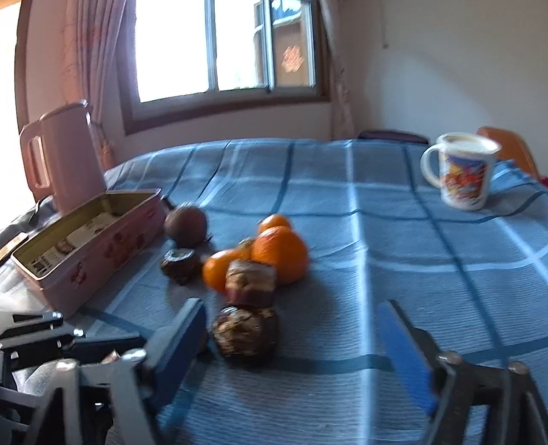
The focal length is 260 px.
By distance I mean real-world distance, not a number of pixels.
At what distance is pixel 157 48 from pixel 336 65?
5.309 ft

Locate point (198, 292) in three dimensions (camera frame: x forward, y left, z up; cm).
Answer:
(20.9, 6.4, -5.9)

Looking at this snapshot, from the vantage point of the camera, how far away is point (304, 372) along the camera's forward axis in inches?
5.31

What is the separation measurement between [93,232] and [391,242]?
0.41 metres

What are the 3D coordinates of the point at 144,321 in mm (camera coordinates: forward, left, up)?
(178, 104, -77)

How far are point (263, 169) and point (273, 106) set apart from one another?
5.001ft

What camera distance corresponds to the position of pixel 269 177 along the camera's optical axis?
42.6 cm

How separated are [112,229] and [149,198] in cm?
6.8

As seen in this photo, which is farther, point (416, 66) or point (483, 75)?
point (416, 66)

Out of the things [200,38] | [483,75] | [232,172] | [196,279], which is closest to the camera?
[196,279]

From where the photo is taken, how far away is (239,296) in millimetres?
162

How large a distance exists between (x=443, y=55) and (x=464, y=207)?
2251mm

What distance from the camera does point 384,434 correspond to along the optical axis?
90mm

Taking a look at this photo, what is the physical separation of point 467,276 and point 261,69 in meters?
1.97

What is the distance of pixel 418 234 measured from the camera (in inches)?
10.21

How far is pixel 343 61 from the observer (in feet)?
6.78

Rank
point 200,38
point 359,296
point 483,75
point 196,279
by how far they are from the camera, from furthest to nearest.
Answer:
point 483,75 > point 200,38 > point 196,279 > point 359,296

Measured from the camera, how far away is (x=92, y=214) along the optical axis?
1.137 feet

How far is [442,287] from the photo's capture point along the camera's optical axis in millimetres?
181

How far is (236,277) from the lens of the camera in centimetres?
16.8

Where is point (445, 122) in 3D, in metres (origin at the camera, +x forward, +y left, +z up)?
(1.840, -1.509, 0.916)

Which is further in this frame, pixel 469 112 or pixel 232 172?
pixel 469 112

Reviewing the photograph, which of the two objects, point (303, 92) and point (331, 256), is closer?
point (331, 256)
